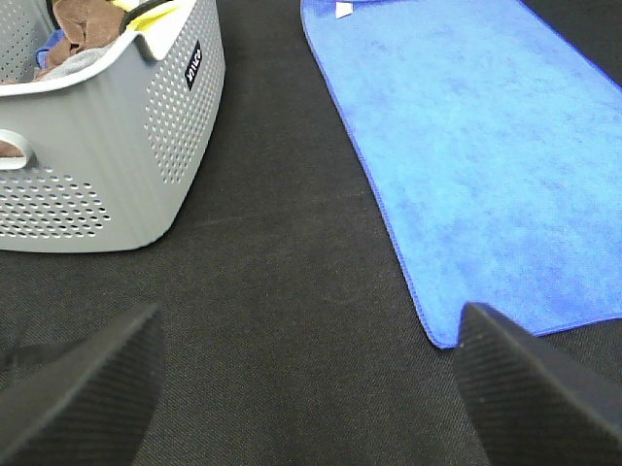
Prompt: Between the spot at column 22, row 245 and the spot at column 314, row 400, which is at greater depth?
a. the spot at column 22, row 245
b. the spot at column 314, row 400
Response: a. the spot at column 22, row 245

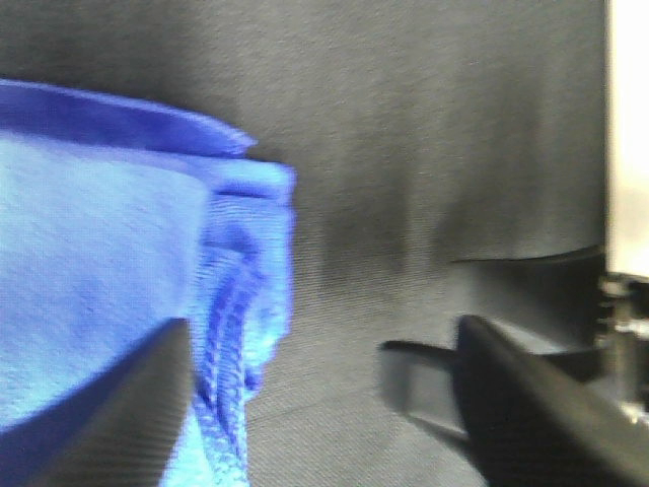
Prompt: Between the spot at column 491, row 376 and the spot at column 179, row 125, which is at greater depth?
a. the spot at column 491, row 376
b. the spot at column 179, row 125
Response: b. the spot at column 179, row 125

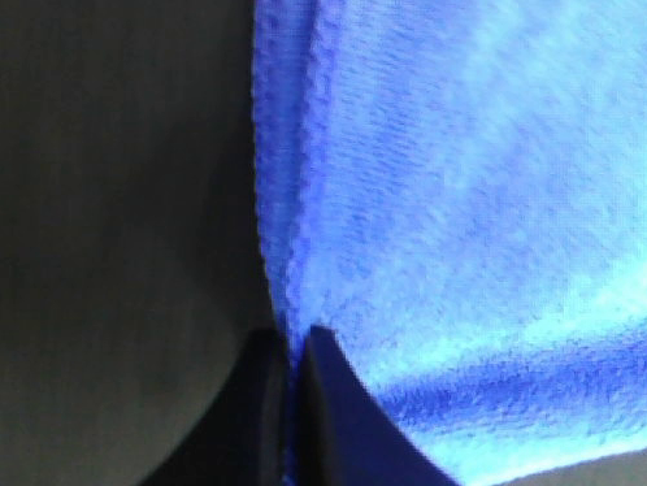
Prompt: Between the spot at column 187, row 70 and the spot at column 595, row 468, which is at greater depth?
a. the spot at column 595, row 468
b. the spot at column 187, row 70
Response: a. the spot at column 595, row 468

